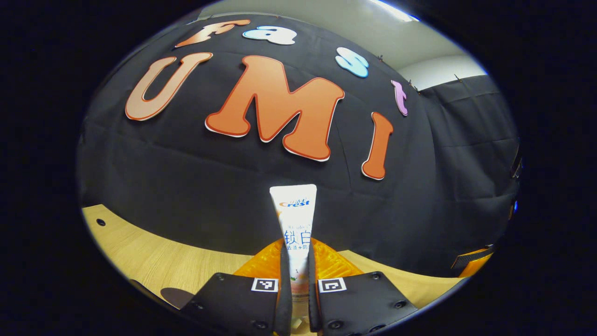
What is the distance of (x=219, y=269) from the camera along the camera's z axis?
0.311m

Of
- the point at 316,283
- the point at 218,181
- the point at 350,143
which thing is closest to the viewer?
the point at 316,283

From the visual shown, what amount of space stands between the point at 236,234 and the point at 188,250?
197 mm

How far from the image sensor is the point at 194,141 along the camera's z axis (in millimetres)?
315

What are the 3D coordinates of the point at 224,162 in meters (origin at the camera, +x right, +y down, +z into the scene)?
(-0.193, -0.030, 0.355)

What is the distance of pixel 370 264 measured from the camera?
0.476 m

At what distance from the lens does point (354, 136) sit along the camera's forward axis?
1.680 feet

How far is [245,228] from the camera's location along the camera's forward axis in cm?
39.3

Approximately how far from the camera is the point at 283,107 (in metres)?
0.402

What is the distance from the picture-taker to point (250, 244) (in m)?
0.406

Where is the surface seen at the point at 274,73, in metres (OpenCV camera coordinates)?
(-0.078, -0.359, 0.379)

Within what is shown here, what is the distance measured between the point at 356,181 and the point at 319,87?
414mm

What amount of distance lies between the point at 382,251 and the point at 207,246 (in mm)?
880

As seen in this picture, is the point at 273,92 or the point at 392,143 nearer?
the point at 273,92

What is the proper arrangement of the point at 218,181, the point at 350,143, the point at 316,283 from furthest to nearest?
the point at 350,143 > the point at 218,181 > the point at 316,283

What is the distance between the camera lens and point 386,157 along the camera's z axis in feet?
1.954

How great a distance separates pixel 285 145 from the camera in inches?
16.13

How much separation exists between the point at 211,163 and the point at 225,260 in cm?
36.6

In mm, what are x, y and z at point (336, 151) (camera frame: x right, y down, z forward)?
(125, -77, 484)

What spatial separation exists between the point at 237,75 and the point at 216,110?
0.147 metres

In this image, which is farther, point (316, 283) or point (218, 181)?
point (218, 181)

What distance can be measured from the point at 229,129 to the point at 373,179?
22.26 inches
